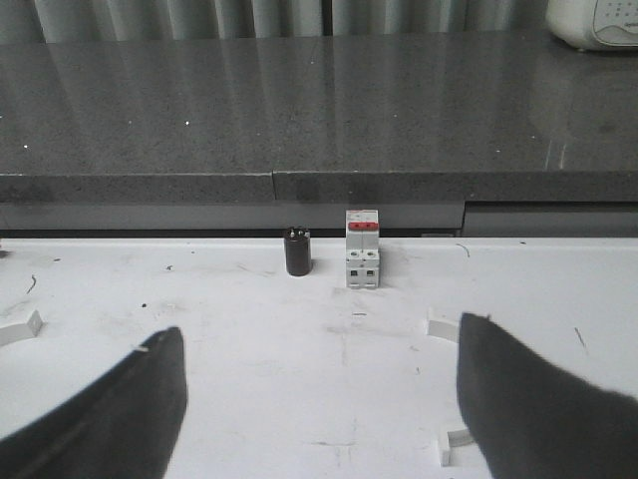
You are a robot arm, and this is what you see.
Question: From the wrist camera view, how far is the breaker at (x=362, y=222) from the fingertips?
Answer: about 41.1 centimetres

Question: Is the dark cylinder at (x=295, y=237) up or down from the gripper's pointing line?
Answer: down

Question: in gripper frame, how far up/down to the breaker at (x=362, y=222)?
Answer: down: 10.6 centimetres

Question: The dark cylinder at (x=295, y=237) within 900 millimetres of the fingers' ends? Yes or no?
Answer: yes

